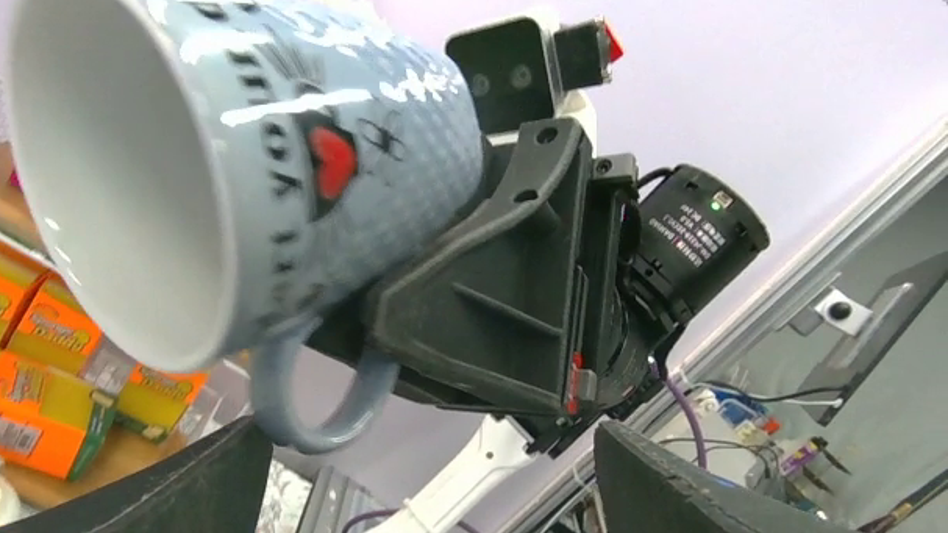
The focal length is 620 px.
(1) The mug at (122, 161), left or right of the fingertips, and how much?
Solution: 62 millimeters left.
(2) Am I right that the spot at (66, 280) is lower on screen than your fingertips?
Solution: No.
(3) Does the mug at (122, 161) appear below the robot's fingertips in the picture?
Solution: No.
